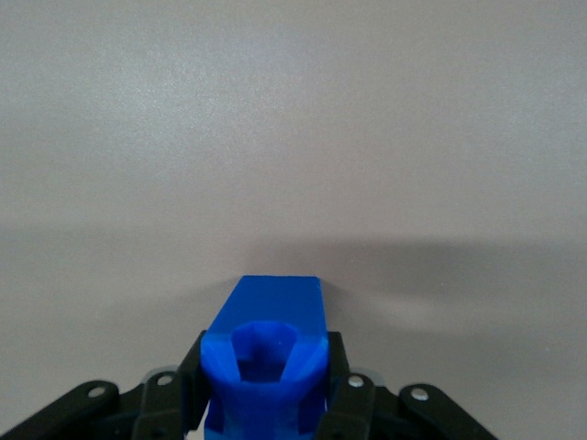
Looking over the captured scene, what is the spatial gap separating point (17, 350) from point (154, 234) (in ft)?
0.38

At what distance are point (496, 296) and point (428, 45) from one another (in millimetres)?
144

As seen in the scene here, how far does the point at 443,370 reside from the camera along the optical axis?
0.681 feet

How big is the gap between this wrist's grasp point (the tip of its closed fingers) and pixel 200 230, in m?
0.08

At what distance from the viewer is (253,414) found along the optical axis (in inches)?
4.58

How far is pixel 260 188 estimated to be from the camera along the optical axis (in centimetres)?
19.8

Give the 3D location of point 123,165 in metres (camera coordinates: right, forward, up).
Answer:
(-0.099, 0.200, 0.031)

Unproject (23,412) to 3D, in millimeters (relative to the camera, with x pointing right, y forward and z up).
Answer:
(-172, 221, -120)

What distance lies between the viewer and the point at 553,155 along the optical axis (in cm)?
19.0

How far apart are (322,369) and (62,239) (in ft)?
0.57

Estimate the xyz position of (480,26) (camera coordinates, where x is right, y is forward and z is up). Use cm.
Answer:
(9.6, 18.4, 10.2)

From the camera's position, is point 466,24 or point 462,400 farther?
point 462,400

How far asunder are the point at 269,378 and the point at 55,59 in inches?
7.99

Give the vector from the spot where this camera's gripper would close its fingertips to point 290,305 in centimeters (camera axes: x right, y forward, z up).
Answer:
(0.6, 0.2, 1.5)

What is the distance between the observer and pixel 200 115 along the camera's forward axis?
195 millimetres

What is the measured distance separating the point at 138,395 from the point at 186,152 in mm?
131

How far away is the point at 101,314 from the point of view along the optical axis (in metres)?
0.21

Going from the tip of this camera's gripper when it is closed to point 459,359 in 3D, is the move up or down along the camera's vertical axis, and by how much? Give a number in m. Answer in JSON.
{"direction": "down", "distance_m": 0.029}

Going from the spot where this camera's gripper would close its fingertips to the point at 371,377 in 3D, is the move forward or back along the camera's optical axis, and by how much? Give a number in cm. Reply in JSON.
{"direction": "forward", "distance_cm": 5.2}

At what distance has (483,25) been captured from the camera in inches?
7.23

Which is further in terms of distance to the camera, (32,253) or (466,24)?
(32,253)

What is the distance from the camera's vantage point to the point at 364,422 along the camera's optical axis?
0.269 ft

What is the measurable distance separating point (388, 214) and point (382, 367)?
91 millimetres

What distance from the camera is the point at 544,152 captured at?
0.19m
